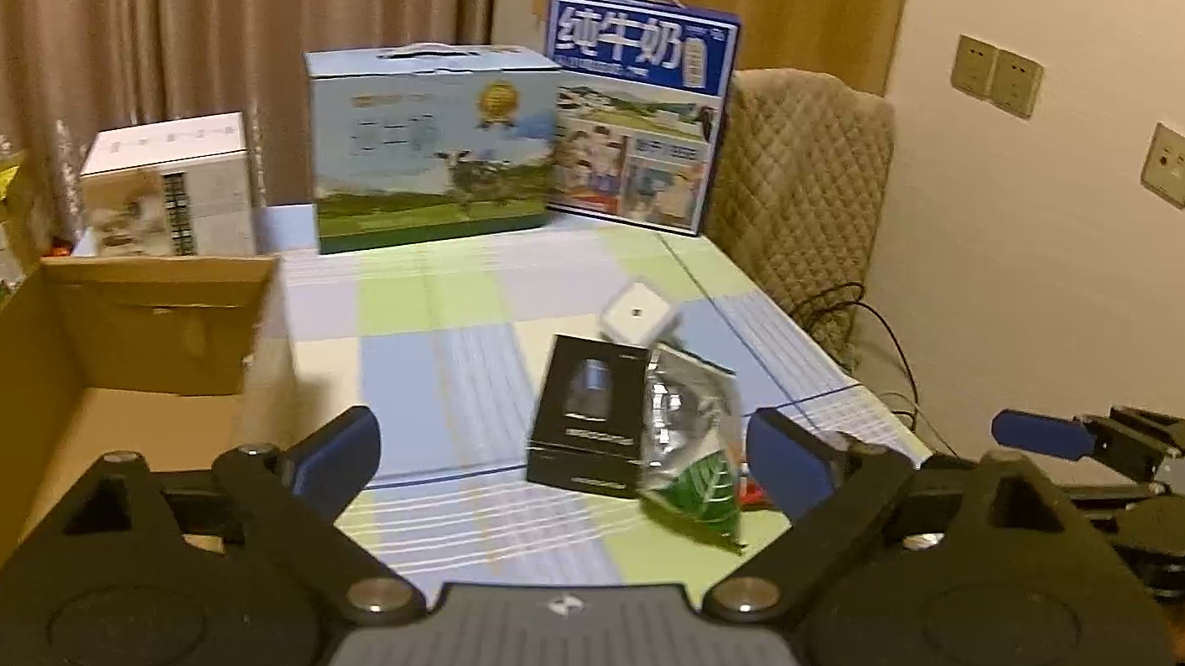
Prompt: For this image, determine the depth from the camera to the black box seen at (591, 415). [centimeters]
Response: 43.7 cm

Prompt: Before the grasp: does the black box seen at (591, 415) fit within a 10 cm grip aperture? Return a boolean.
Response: true

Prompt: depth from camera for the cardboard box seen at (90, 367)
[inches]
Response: 16.0 in

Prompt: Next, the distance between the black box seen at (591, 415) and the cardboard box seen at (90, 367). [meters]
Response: 0.416 m

